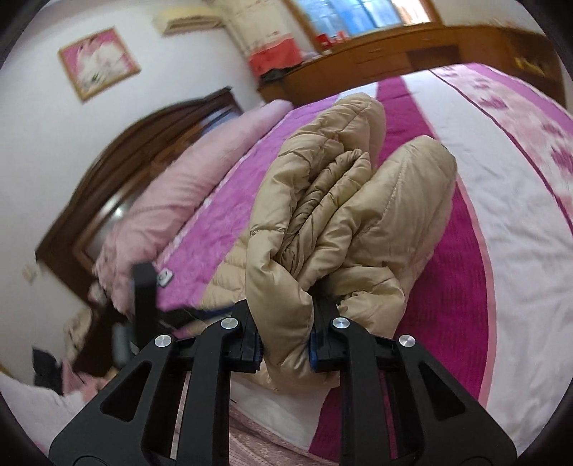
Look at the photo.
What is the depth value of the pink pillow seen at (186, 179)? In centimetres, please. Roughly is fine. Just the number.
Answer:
90
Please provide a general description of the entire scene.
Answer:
The photo shows a bedroom viewed through a wide-angle camera, with two black gripper fingers reaching in from the bottom. A puffy beige garment stands bunched up above a bed covered in purple, pink and white fabric. Wooden furniture, pale walls and a bright window are visible in the background.
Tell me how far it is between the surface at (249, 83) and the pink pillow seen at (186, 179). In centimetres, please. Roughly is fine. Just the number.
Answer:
183
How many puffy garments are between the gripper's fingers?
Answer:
There is one puffy garment between the fingers.
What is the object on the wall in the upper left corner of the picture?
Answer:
It is a framed picture with a pinkish border.
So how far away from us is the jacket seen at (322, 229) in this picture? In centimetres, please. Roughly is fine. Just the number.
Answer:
11
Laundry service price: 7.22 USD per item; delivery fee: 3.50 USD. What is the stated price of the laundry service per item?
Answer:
7.22 USD per item
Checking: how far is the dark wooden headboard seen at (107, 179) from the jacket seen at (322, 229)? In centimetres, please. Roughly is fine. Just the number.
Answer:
142
